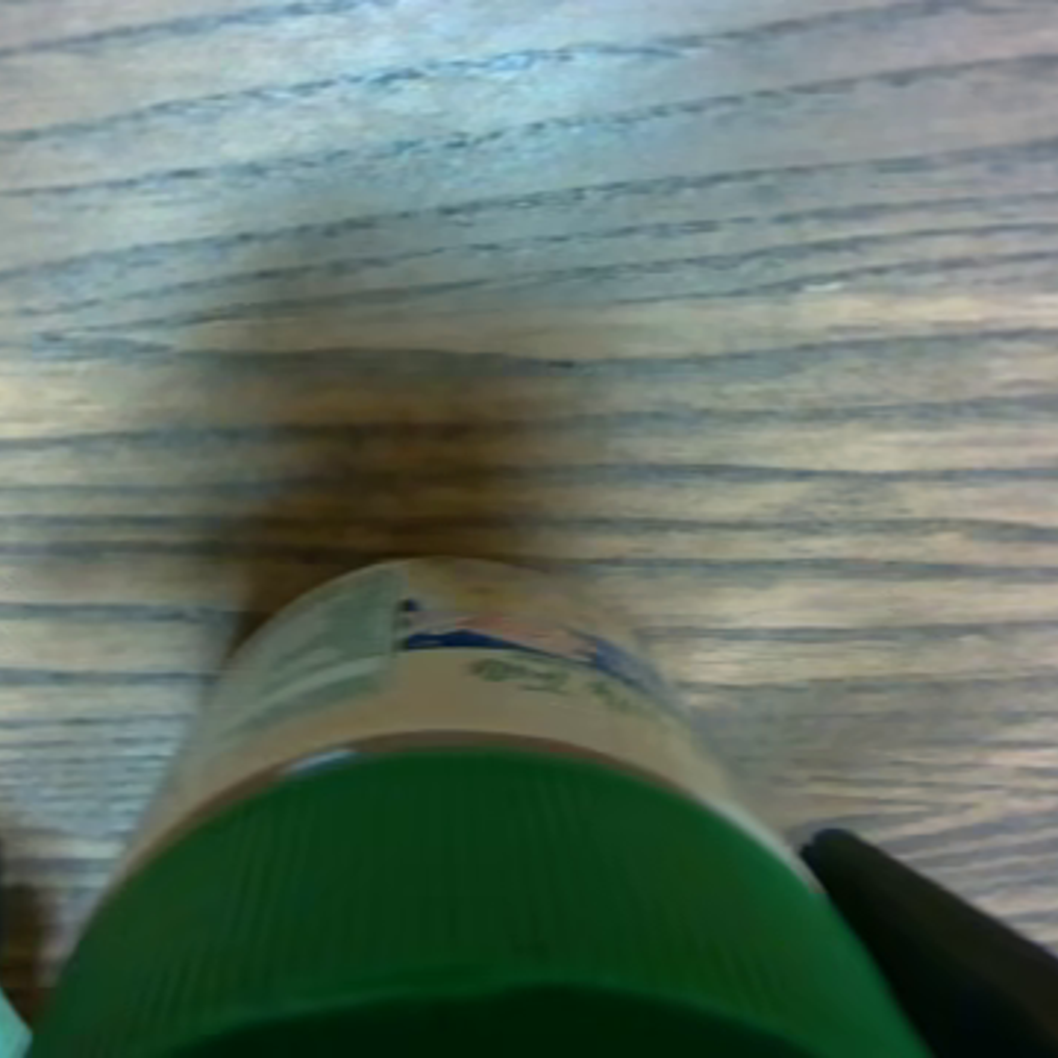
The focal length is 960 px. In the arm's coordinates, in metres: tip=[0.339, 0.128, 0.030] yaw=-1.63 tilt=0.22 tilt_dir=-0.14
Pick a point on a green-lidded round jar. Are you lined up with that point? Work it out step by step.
Green-lidded round jar: at (451, 868)
Where the gripper would land: (396, 722)
Gap right in the picture: about 0.004 m
Gap up in the picture: about 0.019 m, after correcting for the viewing angle (in raw pixels, the point is below the landing spot)
Picture right, in the arm's axes = (cos(yaw), sin(yaw)) = (cos(-1.63), sin(-1.63)) = (-0.059, -0.998)
Picture up, in the arm's axes = (-sin(yaw), cos(yaw)) = (0.998, -0.059)
Move = gap right * picture right + gap up * picture up = 0.004 * (-0.059, -0.998) + 0.019 * (0.998, -0.059) = (0.019, -0.005) m
New position = tip + move = (0.339, 0.128) + (0.019, -0.005) = (0.358, 0.123) m
Distance to move = sqrt(0.019^2 + (-0.005)^2) = 0.01965 m
Lined up (within 0.02 m)? 0.01965 < 0.02, so yes
